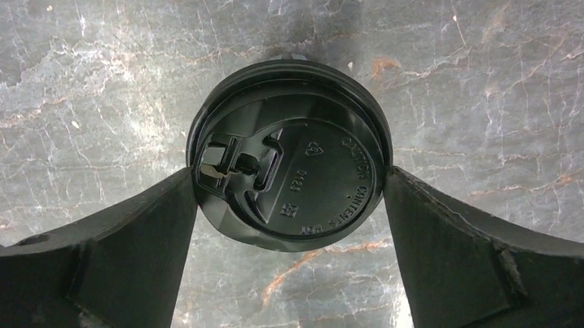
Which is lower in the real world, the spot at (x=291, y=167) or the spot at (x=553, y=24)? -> spot at (x=553, y=24)
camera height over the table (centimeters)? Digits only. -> 23.2
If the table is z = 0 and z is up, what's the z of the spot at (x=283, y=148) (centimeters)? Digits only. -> 10.7
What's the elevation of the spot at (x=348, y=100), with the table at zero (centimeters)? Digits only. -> 10.3
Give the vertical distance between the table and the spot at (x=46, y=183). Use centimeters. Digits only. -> 0.0
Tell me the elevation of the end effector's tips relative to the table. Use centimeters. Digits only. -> 9.9
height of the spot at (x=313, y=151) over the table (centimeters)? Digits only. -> 10.7
